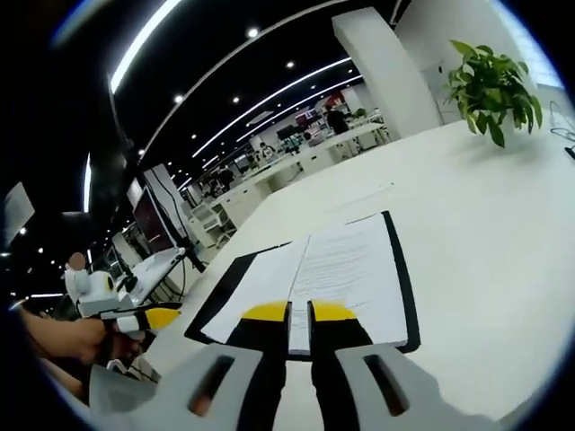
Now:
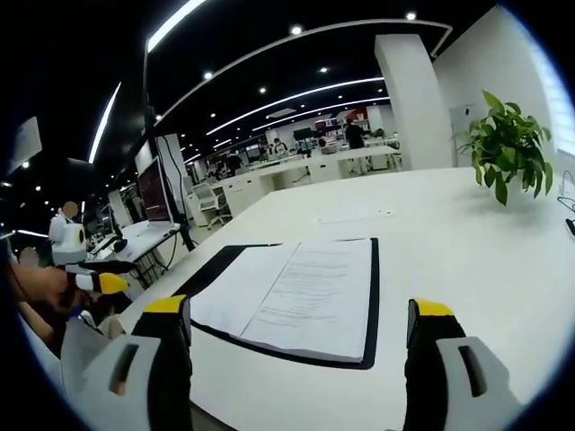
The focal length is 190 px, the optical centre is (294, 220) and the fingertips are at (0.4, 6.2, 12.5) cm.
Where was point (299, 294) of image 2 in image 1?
[323, 287]
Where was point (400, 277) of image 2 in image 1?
[422, 243]
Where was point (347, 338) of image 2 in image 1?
[385, 323]
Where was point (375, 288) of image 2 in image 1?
[400, 261]
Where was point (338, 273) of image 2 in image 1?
[358, 255]
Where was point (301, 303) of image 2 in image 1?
[327, 297]
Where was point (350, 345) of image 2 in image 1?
[391, 328]
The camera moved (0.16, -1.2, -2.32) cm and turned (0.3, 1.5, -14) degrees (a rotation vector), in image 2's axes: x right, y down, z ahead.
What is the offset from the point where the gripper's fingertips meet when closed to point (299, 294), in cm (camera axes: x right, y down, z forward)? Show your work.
Same point in image 1: (323, 287)
Lens distortion: small
With the camera's turn undone = (323, 287) rotated by (-0.3, -1.5, 14) degrees = (301, 292)
Parallax in x = 301 - 299 = 2 px, too small to triangulate
Depth ≈ 31.9 cm
Right of the camera ≈ 0.8 cm
Down from the camera ≈ 13.1 cm
From the fingertips = (right, down, depth) - fingertips = (0.8, 13.1, 31.9) - (0.4, 6.2, 12.5) = (0.4, 6.9, 19.4) cm
Would the fingertips close on that exact spot? no
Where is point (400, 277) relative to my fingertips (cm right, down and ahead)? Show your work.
Same point in image 1: (422, 243)
Lens distortion: too large to triangulate
Depth ≈ 29.2 cm
Right of the camera ≈ 18.9 cm
Down from the camera ≈ 10.2 cm
From the fingertips = (right, down, depth) - fingertips = (18.9, 10.2, 29.2) - (0.4, 6.2, 12.5) = (18.5, 4.0, 16.7) cm
Would the fingertips close on that exact spot? no
